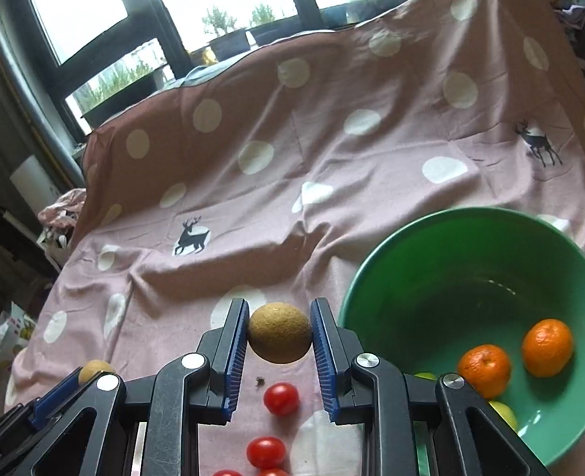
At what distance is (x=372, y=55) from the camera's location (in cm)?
46.5

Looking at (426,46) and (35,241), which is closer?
(426,46)

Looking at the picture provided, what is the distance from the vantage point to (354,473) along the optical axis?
0.135 meters

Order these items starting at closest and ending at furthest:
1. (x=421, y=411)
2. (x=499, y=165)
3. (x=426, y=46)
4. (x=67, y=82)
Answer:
(x=421, y=411) < (x=499, y=165) < (x=426, y=46) < (x=67, y=82)

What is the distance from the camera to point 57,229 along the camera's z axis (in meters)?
0.604

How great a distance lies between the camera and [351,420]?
0.220 ft

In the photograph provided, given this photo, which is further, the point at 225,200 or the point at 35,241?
the point at 35,241

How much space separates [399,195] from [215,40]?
1.159m

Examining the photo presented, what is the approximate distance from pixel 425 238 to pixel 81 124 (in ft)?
5.125

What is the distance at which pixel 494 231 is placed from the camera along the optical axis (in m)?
0.198

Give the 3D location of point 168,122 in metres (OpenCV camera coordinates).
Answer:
(-0.269, -0.251, 0.552)

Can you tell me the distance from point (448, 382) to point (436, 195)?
290mm

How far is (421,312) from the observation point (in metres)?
0.231

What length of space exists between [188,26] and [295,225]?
3.889 ft

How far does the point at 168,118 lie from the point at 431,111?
1.729ft

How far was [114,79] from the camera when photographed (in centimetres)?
100.5

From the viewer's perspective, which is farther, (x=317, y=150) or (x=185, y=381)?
(x=317, y=150)

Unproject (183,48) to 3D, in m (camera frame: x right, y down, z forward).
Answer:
(-0.444, -0.784, 0.943)

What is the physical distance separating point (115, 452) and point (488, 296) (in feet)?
0.902

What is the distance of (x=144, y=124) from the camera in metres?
0.560

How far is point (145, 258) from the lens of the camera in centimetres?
38.2

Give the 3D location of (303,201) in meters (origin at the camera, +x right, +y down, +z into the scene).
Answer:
(0.014, -0.045, 0.357)

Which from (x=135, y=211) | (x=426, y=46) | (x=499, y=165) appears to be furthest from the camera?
(x=135, y=211)
